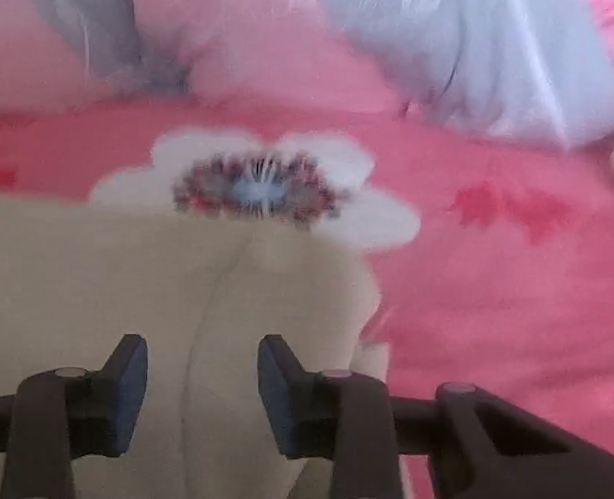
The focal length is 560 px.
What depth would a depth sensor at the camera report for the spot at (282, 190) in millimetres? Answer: 442 millimetres
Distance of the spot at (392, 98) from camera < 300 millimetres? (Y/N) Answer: N
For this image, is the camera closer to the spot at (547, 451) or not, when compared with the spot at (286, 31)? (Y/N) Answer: Y
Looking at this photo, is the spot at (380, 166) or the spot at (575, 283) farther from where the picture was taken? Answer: the spot at (380, 166)
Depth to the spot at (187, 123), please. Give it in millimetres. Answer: 553 millimetres
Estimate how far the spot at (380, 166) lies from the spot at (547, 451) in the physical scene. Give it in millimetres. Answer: 420 millimetres
